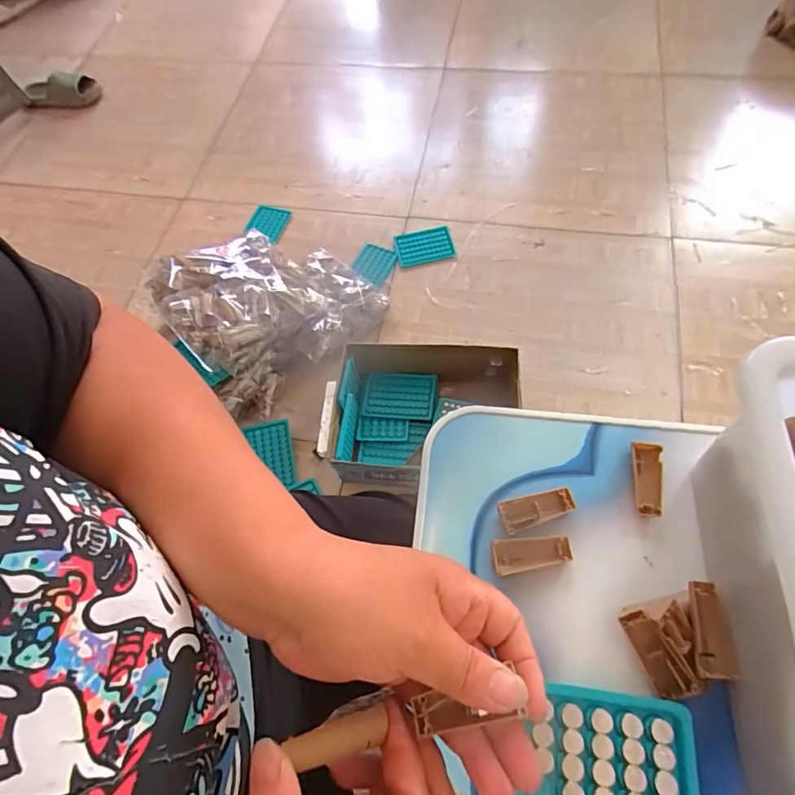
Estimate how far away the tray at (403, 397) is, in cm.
91.0
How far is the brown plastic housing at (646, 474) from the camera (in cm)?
32.7
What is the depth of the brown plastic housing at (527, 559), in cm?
30.7
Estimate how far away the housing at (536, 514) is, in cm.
32.0
